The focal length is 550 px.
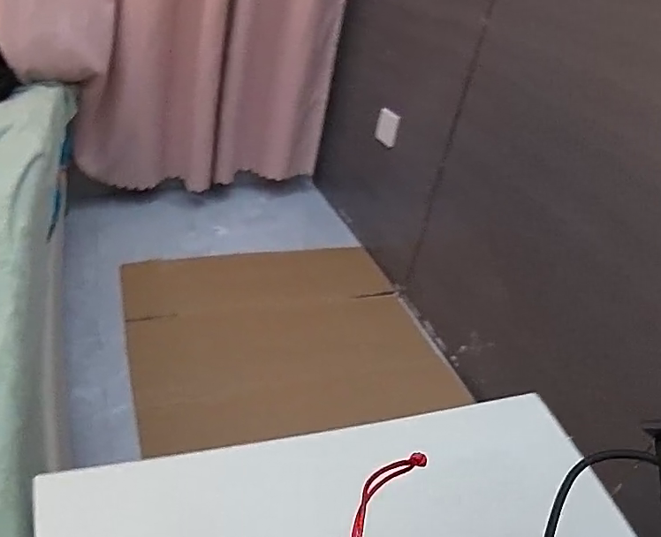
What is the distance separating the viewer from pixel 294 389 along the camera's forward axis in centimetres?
106.6

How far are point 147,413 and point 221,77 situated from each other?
1.016 meters

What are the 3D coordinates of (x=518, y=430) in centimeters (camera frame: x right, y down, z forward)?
(16.6, 13.7, 44.1)

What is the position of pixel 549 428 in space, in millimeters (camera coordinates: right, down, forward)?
(200, 138, 449)

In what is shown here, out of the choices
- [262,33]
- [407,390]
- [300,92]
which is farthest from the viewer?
[300,92]

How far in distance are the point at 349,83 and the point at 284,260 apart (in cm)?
60.4

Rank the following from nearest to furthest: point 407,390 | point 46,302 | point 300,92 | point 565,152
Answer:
1. point 46,302
2. point 565,152
3. point 407,390
4. point 300,92

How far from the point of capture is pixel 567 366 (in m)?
0.880

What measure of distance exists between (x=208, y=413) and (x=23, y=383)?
573mm

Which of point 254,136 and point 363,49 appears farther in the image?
point 254,136

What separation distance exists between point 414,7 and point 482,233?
0.643 m

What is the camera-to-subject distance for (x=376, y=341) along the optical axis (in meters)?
1.241

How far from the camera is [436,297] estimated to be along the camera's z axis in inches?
49.82

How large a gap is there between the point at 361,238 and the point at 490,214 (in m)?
0.571

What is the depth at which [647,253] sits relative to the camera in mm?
728

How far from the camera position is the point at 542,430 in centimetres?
44.5

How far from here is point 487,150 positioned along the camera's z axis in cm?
107.4

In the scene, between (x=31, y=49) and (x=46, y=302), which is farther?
(x=31, y=49)

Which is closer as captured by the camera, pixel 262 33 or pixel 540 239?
pixel 540 239

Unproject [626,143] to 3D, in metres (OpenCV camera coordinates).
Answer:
(0.452, -0.225, 0.755)

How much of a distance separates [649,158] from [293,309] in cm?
85.4

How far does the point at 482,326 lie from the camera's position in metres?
1.099

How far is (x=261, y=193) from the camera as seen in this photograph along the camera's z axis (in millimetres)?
1812
